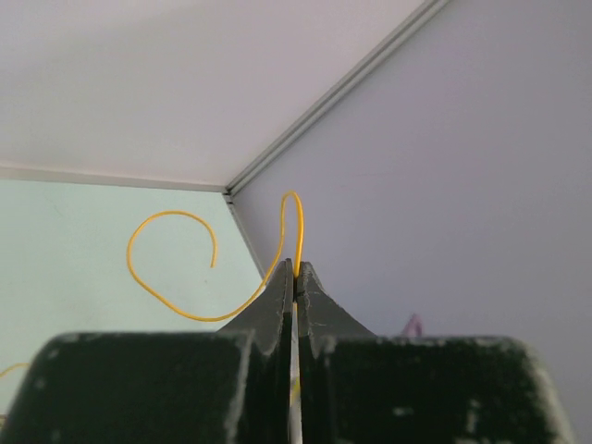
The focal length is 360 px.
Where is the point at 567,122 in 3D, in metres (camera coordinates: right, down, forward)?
(0.475, -0.181, 0.633)

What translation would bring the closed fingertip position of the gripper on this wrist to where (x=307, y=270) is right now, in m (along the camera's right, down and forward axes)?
(0.005, -0.001, -0.020)

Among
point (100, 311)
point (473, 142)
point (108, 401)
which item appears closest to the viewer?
point (108, 401)

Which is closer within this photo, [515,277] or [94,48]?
[94,48]

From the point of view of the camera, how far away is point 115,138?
0.650m

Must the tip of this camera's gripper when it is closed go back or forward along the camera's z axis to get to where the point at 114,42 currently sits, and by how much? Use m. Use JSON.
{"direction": "forward", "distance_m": 0.339}

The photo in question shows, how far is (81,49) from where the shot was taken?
0.476 metres

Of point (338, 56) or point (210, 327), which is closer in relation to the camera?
point (210, 327)

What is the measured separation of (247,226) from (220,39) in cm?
54.1

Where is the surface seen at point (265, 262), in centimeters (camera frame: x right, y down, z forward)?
(-9.1, 10.2, 99.3)

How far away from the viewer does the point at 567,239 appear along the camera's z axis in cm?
63.8

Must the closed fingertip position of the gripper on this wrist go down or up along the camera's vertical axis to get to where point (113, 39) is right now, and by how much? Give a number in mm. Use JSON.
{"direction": "up", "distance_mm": 269}

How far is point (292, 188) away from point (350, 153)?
0.588 ft

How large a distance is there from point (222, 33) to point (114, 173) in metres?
0.364

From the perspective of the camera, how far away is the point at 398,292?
80.4 cm

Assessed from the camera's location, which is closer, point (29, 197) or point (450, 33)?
point (29, 197)

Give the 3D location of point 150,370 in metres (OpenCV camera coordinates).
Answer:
(-0.013, 0.013, 0.032)

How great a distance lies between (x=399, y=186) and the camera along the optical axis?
2.620 ft

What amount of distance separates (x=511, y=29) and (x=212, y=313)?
799mm

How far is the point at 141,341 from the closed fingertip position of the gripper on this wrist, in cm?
11.6

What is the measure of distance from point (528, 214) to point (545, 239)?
53 mm

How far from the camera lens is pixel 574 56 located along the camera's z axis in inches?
24.65

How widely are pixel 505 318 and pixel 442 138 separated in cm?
37.9

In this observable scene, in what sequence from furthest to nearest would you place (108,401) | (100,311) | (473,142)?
(473,142) > (100,311) > (108,401)

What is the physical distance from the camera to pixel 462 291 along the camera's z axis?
0.734 m

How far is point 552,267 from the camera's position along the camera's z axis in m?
0.651

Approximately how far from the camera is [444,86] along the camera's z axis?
74.2cm
